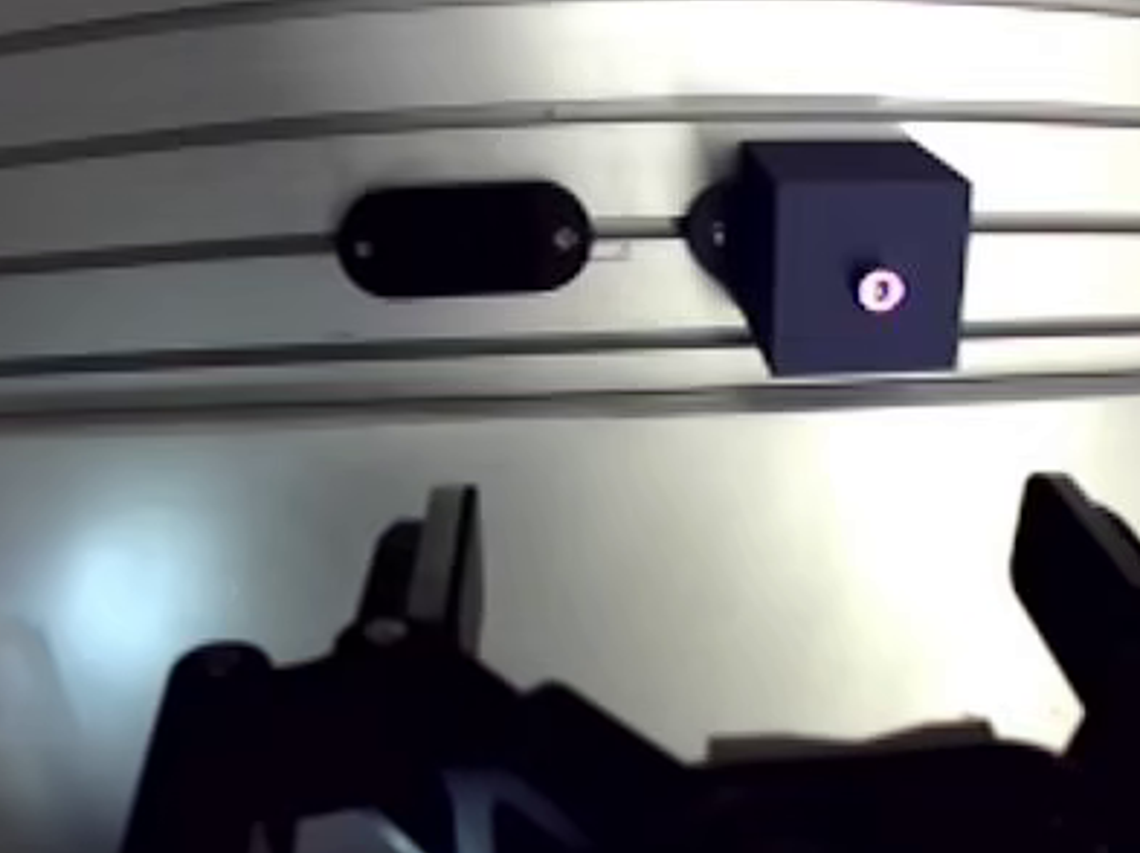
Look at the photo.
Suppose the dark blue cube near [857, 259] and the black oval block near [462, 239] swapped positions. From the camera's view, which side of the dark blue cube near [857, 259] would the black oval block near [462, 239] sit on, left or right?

Right

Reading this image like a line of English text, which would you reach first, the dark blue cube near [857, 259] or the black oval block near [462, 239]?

The black oval block

